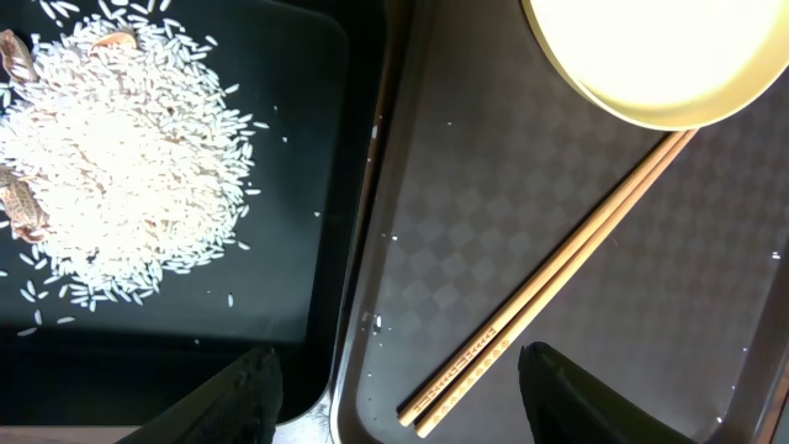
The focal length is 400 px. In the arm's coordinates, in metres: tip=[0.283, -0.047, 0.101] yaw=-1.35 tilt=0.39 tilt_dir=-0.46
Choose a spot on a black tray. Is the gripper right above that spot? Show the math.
Black tray: pixel (308, 74)
Where the gripper would land: (347, 270)
Gap right in the picture ≈ -0.013 m
Gap up in the picture ≈ 0.086 m
Picture right, in the arm's axes = (cos(yaw), sin(yaw)) = (cos(-1.35), sin(-1.35)) = (0.219, -0.976)
Picture up, in the arm's axes = (-sin(yaw), cos(yaw)) = (0.976, 0.219)
Move = gap right × picture right + gap up × picture up = -0.013 × (0.219, -0.976) + 0.086 × (0.976, 0.219) = (0.081, 0.032) m
Goal = tip + move = (0.283, -0.047) + (0.081, 0.032) = (0.364, -0.015) m
Distance to move = √(0.081² + 0.032²) = 0.087 m
Lined up (within 0.02 m)? 0.087 ≥ 0.02, so no
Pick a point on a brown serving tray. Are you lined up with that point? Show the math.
Brown serving tray: pixel (690, 322)
Where the gripper would land: (347, 270)
Gap right in the picture ≈ 0.228 m
Gap up in the picture ≈ -0.055 m
Picture right, in the arm's axes = (cos(yaw), sin(yaw)) = (cos(-1.35), sin(-1.35)) = (0.219, -0.976)
Picture up, in the arm's axes = (-sin(yaw), cos(yaw)) = (0.976, 0.219)
Move = gap right × picture right + gap up × picture up = 0.228 × (0.219, -0.976) + (-0.055) × (0.976, 0.219) = (-0.004, -0.235) m
Goal = tip + move = (0.283, -0.047) + (-0.004, -0.235) = (0.279, -0.282) m
Distance to move = √((-0.004)² + (-0.235)²) = 0.235 m
Lined up (within 0.02 m)? 0.235 ≥ 0.02, so no
